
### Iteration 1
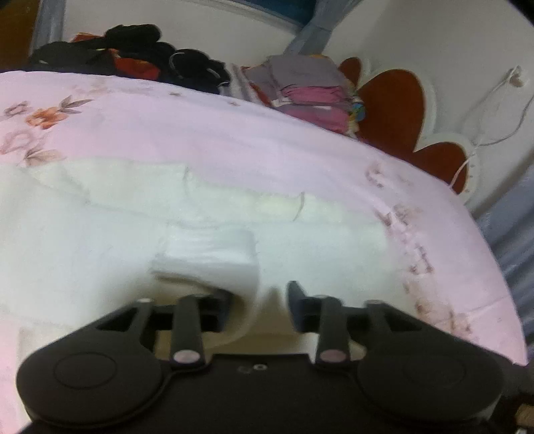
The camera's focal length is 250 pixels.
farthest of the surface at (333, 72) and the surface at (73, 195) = surface at (333, 72)
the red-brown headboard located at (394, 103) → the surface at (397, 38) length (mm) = 607
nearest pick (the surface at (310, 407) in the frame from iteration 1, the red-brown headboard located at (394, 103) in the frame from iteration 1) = surface at (310, 407) in the frame from iteration 1
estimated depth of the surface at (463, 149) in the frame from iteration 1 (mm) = 830

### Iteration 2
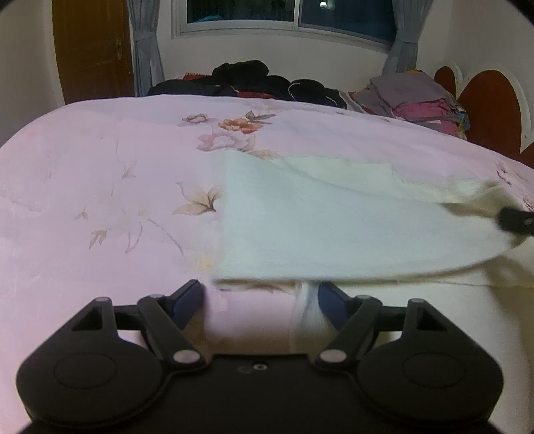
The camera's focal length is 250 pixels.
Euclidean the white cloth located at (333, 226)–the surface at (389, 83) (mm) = 1605
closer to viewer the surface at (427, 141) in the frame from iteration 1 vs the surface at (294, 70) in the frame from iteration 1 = surface at (427, 141) in the frame from iteration 1

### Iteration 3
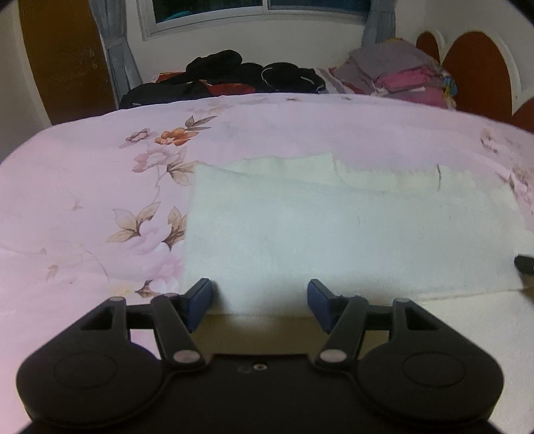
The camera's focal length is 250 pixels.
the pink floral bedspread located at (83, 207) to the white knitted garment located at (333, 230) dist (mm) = 265
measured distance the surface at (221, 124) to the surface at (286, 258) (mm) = 225
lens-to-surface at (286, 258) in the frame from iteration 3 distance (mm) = 179
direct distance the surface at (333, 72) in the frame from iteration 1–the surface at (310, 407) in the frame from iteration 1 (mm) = 1636
